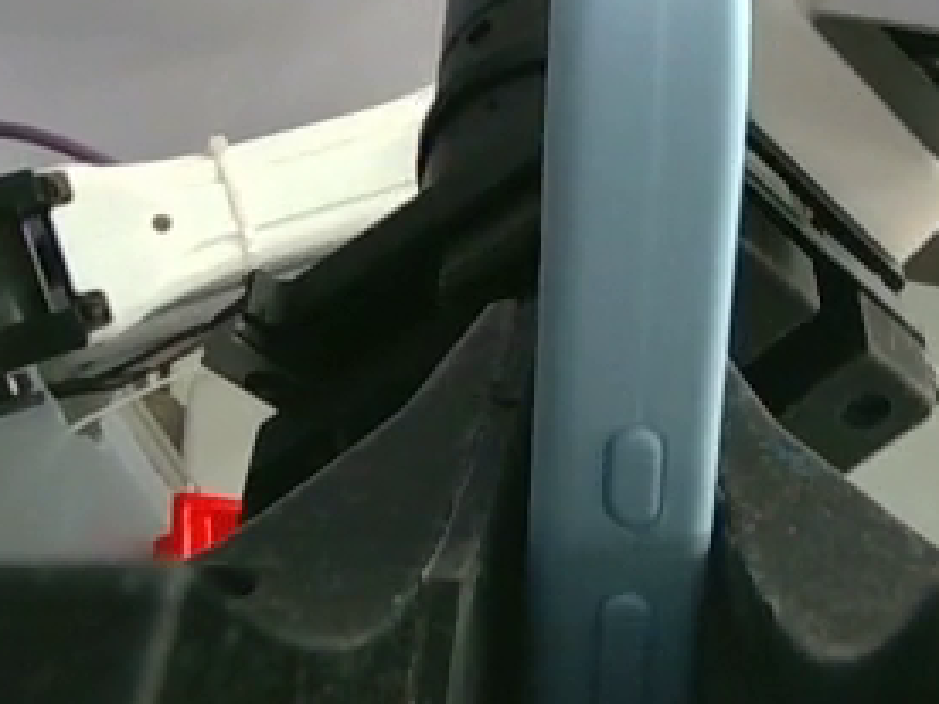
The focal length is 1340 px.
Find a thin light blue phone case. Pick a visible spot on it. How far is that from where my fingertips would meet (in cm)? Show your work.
Where the fingertips would meet: pixel (594, 333), depth ~ 14.9 cm
Thin light blue phone case: pixel (648, 59), depth ~ 8.6 cm
Forward = object depth - fingertip depth = 8.6 - 14.9 = -6.3 cm
Right of the fingertips ~ 0.4 cm
Down from the fingertips ~ -2.5 cm
Total distance = sqrt(forward**2 + right**2 + down**2) = sqrt((-6.3)**2 + 0.4**2 + (-2.5)**2) = 6.8 cm
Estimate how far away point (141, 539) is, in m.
0.870
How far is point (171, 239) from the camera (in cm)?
49.3
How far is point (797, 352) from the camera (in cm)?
20.0
